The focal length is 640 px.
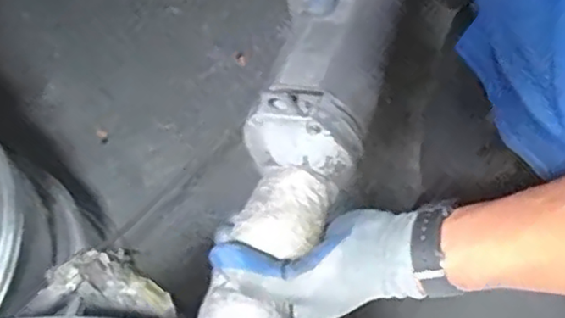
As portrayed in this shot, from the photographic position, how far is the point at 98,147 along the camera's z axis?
1.398m

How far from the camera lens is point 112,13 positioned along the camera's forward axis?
1545 millimetres

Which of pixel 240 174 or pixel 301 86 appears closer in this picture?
pixel 301 86

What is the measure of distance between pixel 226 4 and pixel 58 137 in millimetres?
470

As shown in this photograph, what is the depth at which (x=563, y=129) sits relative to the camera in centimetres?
40.0

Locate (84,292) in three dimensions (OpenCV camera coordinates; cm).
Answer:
(-17.0, 11.5, 59.1)

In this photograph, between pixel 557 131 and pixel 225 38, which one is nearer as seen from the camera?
pixel 557 131

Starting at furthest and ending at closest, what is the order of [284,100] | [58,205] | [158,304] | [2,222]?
[58,205] → [2,222] → [158,304] → [284,100]

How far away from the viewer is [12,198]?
3.273 ft

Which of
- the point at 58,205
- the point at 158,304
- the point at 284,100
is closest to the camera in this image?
the point at 284,100

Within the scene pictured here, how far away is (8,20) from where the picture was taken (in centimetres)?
152.7

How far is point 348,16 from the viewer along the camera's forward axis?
1.731 feet

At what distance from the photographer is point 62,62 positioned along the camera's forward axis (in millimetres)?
1506

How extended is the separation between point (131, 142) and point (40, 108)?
0.211 metres

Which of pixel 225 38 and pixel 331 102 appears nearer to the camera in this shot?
pixel 331 102

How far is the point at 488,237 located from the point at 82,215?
947 millimetres

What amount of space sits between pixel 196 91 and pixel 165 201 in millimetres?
259

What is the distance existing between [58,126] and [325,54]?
3.381 ft

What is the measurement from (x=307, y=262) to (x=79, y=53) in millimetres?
1210

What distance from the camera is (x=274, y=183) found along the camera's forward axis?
495 millimetres

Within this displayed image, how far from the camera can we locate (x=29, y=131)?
4.576 ft

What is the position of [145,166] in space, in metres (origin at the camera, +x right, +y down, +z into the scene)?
(-0.282, 0.014, 1.381)

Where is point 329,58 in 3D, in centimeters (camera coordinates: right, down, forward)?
(3.7, -8.0, 50.4)
